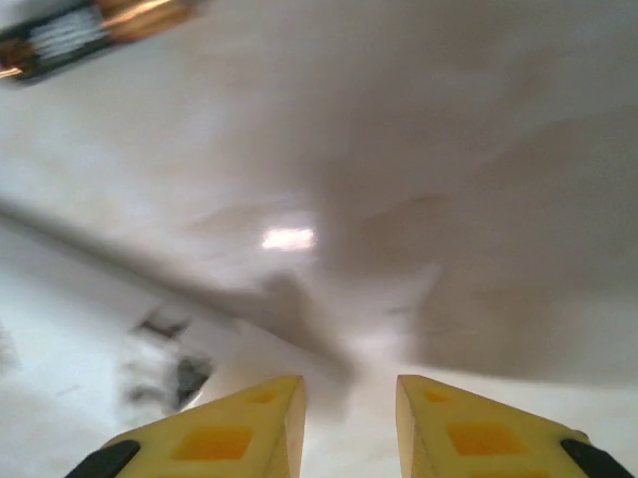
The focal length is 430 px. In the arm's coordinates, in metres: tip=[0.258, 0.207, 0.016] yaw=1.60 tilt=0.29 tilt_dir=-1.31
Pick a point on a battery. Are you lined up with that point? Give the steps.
Battery: pixel (99, 17)
Spot straight below the gripper: (364, 356)
Gap right in the image ≈ -0.041 m
Gap up in the image ≈ 0.074 m
Image right, in the arm's axes = (cos(yaw), sin(yaw)) = (cos(1.60), sin(1.60)) = (-0.029, 1.000)
Image up, in the arm's axes = (-sin(yaw), cos(yaw)) = (-1.000, -0.029)
Move = gap right * image right + gap up * image up = -0.041 * (-0.029, 1.000) + 0.074 * (-1.000, -0.029) = (-0.073, -0.043) m
Target = tip + move = (0.258, 0.207) + (-0.073, -0.043) = (0.185, 0.164) m
Distance to move = sqrt((-0.073)^2 + (-0.043)^2) = 0.085 m
Lined up (within 0.02 m)? 0.085 >= 0.02, so no
